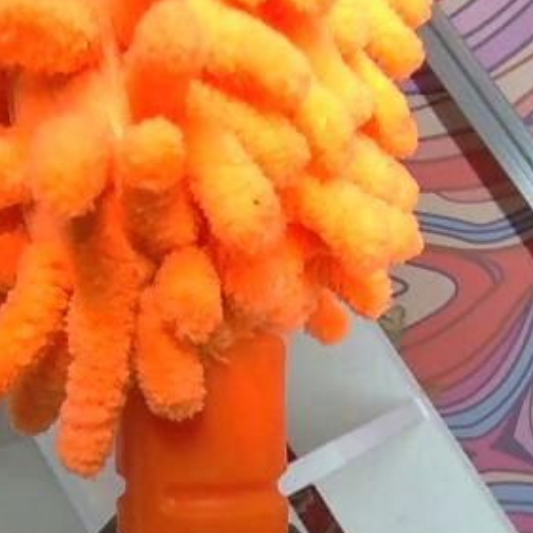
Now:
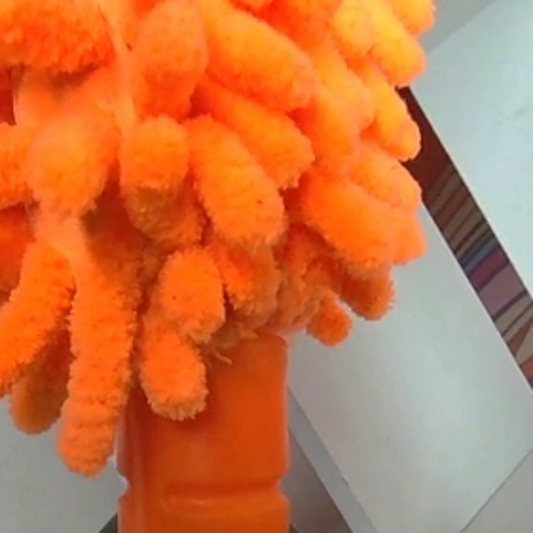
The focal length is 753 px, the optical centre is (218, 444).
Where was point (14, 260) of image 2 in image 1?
moved
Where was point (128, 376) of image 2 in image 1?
moved
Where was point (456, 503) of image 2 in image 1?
out of view
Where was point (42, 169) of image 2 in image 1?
moved
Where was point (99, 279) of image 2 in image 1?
moved
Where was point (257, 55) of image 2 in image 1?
moved
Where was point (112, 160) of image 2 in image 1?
moved
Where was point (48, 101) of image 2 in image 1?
moved
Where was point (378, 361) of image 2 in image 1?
out of view
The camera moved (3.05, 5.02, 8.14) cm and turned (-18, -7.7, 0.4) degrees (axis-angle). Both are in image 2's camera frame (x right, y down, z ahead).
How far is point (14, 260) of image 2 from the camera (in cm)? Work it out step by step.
In image 1: it moved, so can't triangulate
Depth ~ 9.7 cm
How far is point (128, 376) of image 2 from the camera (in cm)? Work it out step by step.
In image 1: it moved, so can't triangulate
Depth ~ 9.3 cm
